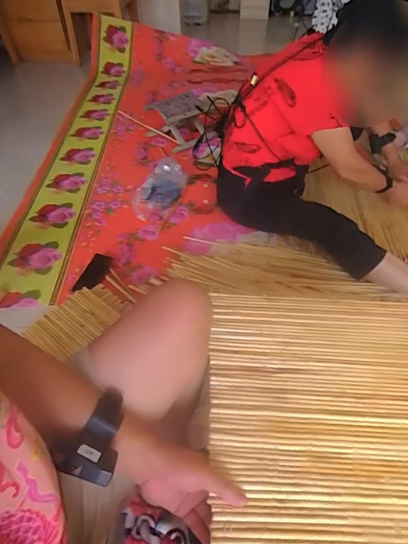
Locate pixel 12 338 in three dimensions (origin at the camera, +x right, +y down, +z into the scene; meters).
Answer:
(-0.215, 0.075, 0.391)

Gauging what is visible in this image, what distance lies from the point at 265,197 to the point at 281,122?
247 mm

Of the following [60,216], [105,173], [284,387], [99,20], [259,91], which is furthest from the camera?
[99,20]

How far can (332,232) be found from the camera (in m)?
1.130

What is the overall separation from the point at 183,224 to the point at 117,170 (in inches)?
19.64

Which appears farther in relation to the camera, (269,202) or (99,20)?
(99,20)

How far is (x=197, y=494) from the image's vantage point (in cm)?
44.7

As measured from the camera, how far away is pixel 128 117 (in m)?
1.868

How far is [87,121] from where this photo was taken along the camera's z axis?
1.924 meters

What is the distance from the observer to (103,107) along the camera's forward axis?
1970 mm

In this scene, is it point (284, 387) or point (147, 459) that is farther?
point (284, 387)

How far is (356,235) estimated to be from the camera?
3.523ft

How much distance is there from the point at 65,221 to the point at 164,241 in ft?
1.334

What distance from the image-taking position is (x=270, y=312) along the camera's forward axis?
0.645 metres

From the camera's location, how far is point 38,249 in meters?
1.216

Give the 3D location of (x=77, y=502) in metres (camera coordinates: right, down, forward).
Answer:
(-0.149, 0.273, 0.412)

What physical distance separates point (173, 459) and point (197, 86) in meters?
2.244

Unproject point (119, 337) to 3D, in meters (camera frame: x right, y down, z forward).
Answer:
(-0.113, 0.087, 0.463)

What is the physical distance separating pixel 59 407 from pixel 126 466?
10.6 cm

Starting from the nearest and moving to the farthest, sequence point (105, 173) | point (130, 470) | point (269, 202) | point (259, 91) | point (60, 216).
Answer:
point (130, 470) → point (259, 91) → point (269, 202) → point (60, 216) → point (105, 173)

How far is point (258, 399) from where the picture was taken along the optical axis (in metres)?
0.519

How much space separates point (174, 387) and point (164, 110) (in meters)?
1.473

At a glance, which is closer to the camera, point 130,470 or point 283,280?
point 130,470
